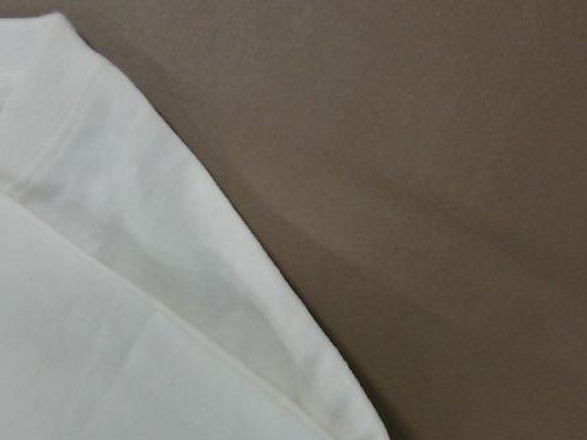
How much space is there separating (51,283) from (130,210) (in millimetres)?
37

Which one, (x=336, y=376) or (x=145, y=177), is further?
(x=145, y=177)

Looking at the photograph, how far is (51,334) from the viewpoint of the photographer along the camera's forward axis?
204mm

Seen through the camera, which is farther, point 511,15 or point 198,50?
point 198,50

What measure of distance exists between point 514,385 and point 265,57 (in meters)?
0.125

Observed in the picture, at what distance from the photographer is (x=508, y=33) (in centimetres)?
18.0

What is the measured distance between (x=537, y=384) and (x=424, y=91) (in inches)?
3.62

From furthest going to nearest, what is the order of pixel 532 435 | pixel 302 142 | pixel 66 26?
pixel 66 26 → pixel 302 142 → pixel 532 435

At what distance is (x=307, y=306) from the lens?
18.5 centimetres

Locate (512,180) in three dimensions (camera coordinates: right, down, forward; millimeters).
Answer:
(64, -12, 176)

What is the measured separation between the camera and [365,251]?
0.601 feet

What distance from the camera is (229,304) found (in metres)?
0.189

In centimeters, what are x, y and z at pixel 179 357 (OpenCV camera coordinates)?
(-3.6, 4.3, 19.0)

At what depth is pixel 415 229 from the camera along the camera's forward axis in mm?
181

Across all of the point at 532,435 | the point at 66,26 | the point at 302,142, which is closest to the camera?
the point at 532,435

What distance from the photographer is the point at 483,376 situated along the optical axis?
17.2cm

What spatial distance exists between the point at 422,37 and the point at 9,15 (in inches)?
5.58

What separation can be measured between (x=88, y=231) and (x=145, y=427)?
0.066 meters

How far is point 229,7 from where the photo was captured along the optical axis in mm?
201

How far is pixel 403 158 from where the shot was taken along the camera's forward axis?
0.602ft

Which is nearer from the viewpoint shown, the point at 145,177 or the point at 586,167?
the point at 586,167

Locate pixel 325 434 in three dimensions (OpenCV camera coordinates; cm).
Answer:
(0.9, 5.9, 16.5)

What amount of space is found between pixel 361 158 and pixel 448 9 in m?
0.051
